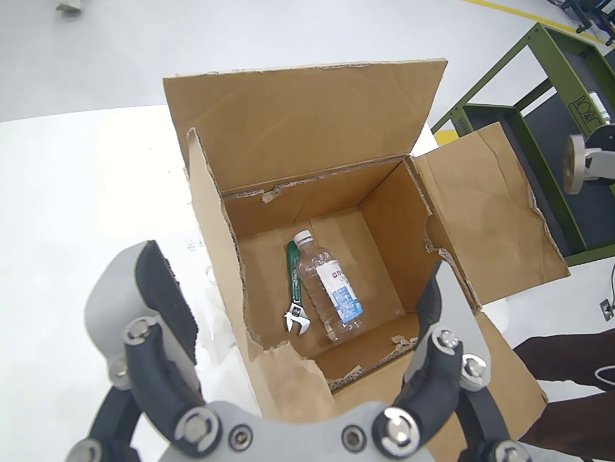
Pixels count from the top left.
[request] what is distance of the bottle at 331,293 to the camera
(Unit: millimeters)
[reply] 397 millimeters
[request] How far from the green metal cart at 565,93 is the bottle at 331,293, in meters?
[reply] 0.855 meters
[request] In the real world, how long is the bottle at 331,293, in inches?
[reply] 7.5 inches
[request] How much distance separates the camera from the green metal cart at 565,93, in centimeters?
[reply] 64.4 centimeters
